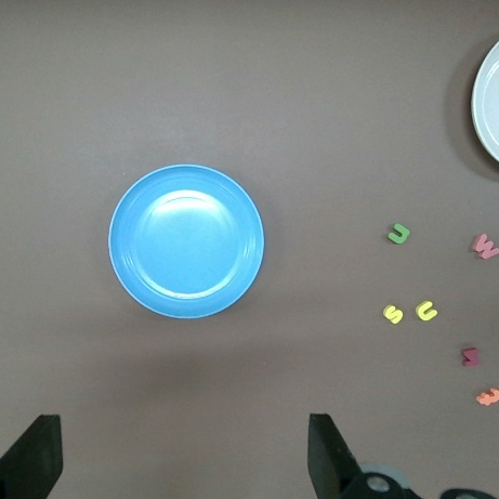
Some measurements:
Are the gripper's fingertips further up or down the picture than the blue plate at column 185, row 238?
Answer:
Down.
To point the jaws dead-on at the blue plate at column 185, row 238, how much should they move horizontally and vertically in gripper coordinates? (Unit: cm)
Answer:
2.5 cm left, 6.2 cm up.
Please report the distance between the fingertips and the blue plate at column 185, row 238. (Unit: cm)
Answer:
Approx. 40.1 cm.
